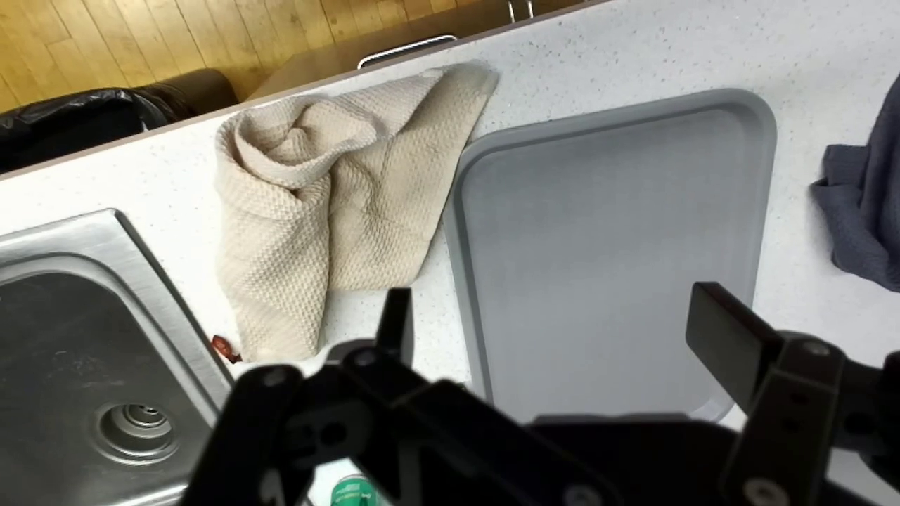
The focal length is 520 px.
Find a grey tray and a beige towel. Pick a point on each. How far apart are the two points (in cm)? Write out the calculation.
Grey tray: at (605, 213), depth ≈ 47.2 cm
Beige towel: at (339, 164), depth ≈ 39.8 cm
Offset across the image ≈ 22.9 cm
Depth offset = 47.2 - 39.8 = 7.4 cm
Total distance = √(offset across the image² + depth offset²) = √(22.9² + 7.4²) = 24.1 cm
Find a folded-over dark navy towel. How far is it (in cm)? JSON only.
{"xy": [858, 190], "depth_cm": 49.2}
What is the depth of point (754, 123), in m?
0.451
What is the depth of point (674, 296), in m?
0.528
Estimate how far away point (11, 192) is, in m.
0.398
